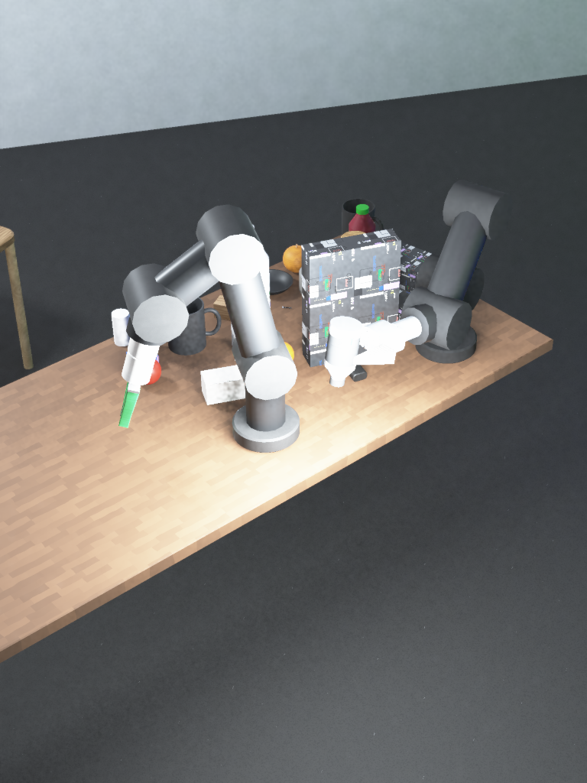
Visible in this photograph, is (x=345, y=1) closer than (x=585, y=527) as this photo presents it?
No

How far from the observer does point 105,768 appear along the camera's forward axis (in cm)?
287.6

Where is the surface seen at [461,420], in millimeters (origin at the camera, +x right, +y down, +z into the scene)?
(476, 83, 3825)

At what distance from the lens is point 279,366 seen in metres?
2.628

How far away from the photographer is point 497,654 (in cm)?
312.0

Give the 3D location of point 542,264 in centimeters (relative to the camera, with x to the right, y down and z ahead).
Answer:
(83.0, -42.2, 449.5)

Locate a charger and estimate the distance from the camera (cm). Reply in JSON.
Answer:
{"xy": [358, 374], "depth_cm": 292.0}

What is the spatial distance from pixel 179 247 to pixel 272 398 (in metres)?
2.042

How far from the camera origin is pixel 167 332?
8.252 ft

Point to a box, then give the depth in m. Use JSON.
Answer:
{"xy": [348, 285], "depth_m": 2.880}

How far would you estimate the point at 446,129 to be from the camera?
17.453ft

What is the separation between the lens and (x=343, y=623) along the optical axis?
3205 millimetres

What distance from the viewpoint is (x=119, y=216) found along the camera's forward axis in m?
4.793

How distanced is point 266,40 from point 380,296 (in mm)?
2627

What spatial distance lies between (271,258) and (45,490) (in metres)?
2.048

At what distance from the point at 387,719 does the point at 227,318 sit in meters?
0.976

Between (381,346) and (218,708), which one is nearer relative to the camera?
(381,346)

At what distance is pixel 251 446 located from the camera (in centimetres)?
273.2

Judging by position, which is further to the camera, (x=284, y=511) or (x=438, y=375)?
(x=284, y=511)
